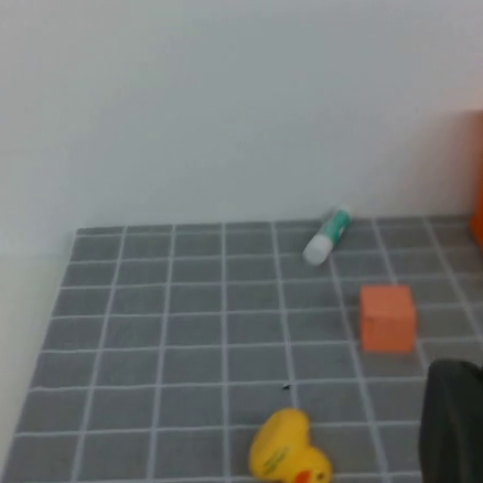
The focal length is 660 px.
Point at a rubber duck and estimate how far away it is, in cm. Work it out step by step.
Pixel: (282, 455)
Edge pixels: (255, 434), (331, 466)
Apparent size = sqrt((331 - 255)**2 + (466 - 434)**2) = 82 px
Real size ~ 4.9 cm
Depth = focal length * real size / apparent size = 660 * 4.9 / 82 = 39.4 cm
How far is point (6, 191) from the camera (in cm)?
66.4
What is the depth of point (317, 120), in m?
0.615
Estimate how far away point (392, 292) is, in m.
0.512
